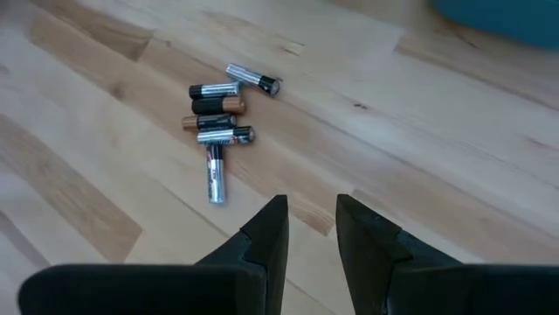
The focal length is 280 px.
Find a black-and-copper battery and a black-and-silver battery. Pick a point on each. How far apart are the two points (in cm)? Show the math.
Black-and-copper battery: at (220, 122), depth ≈ 24.3 cm
Black-and-silver battery: at (241, 74), depth ≈ 24.8 cm
Difference across the image ≈ 4.5 cm
Depth difference = 24.8 − 24.3 = 0.5 cm
Total distance = √(difference across the image² + depth difference²) = √(4.5² + 0.5²) = 4.5 cm
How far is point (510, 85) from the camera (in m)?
0.199
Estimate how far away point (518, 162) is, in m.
0.190
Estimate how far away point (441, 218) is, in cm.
19.6
